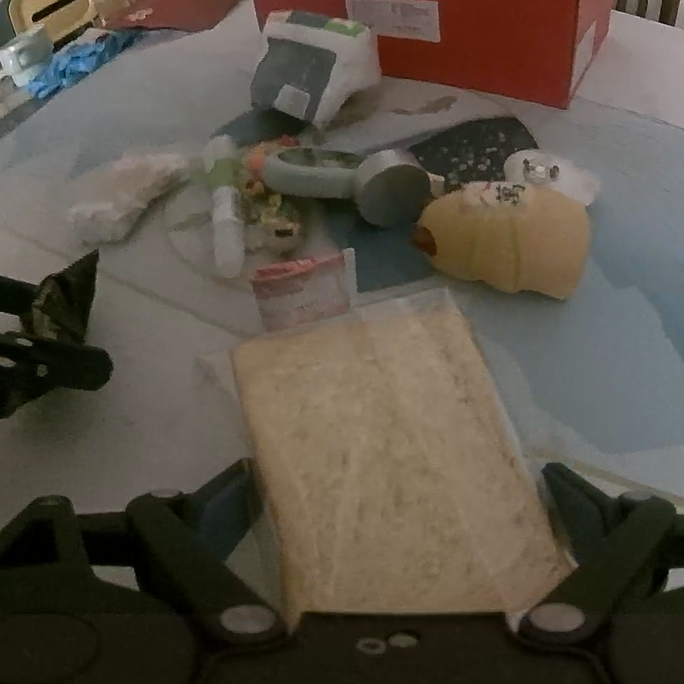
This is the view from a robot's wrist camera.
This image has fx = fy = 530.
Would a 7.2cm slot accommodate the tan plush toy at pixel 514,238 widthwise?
yep
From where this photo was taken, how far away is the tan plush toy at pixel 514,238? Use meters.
The tan plush toy at pixel 514,238 is at a depth of 0.205m.
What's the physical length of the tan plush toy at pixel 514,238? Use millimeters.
The true length of the tan plush toy at pixel 514,238, not its pixel size, is 72mm.
